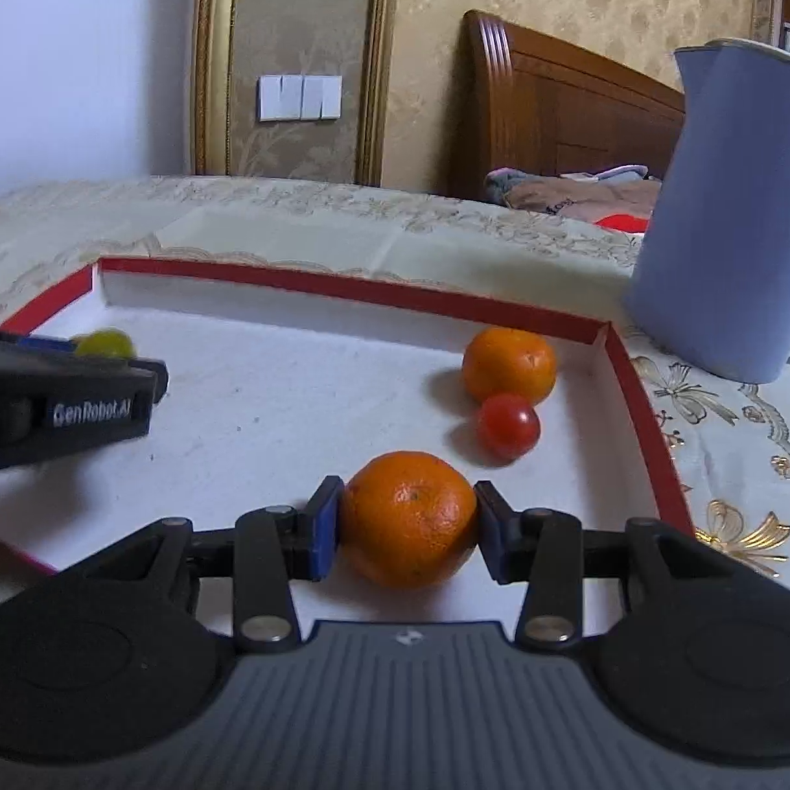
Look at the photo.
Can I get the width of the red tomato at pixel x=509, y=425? Roughly 2.5 cm.
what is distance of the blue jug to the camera Roughly 26.2 cm.
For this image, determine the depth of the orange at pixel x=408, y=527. Roughly 11.3 cm.
